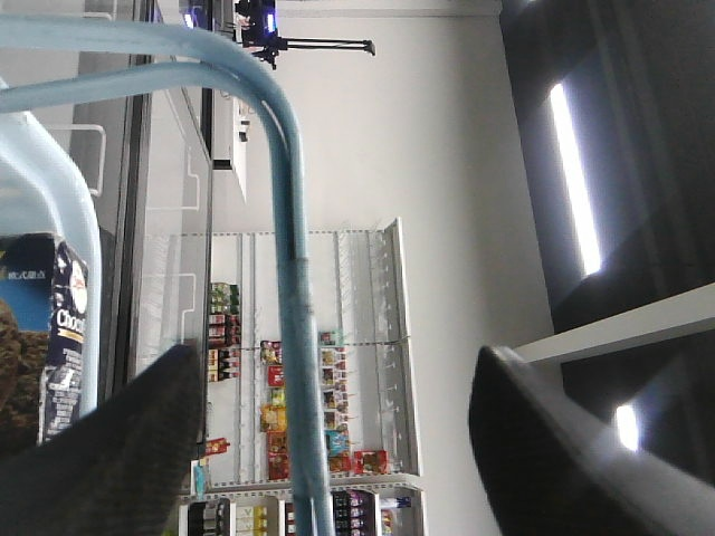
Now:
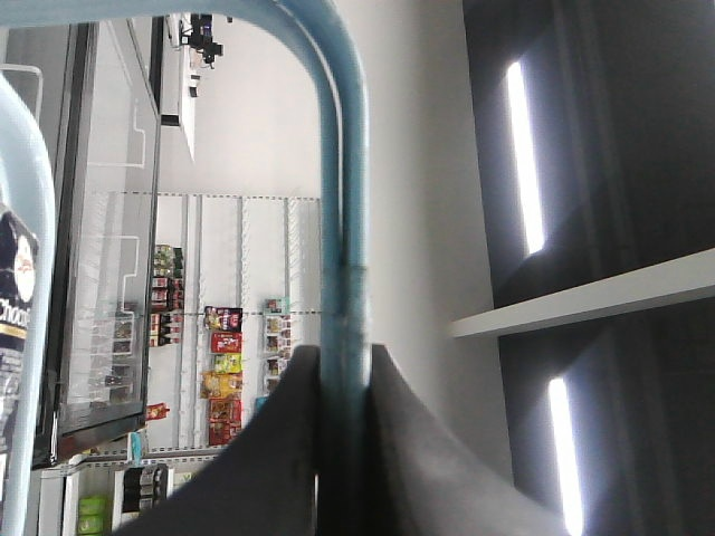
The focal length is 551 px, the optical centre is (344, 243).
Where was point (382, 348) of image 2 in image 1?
moved
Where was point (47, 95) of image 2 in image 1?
[109, 150]
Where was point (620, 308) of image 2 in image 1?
[687, 328]
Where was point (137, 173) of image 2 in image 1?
[193, 215]
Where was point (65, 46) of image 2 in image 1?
[124, 105]
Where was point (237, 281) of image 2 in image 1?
hidden
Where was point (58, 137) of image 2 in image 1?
[120, 187]
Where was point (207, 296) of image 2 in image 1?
[262, 331]
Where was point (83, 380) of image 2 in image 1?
hidden
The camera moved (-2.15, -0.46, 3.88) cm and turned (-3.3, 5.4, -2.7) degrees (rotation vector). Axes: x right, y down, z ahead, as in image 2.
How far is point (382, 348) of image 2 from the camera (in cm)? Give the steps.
Same point in image 1: it moved, so can't triangulate
Depth ≈ 11.7 cm
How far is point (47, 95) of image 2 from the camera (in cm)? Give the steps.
Same point in image 1: (109, 150)
Lens distortion: small
With the camera's turn undone = (109, 150) rotated by (3.3, -5.4, 2.7) degrees = (47, 99)
Disparity in y = 99 − 95 = 4 px, too small to triangulate
Depth ≈ 80.8 cm
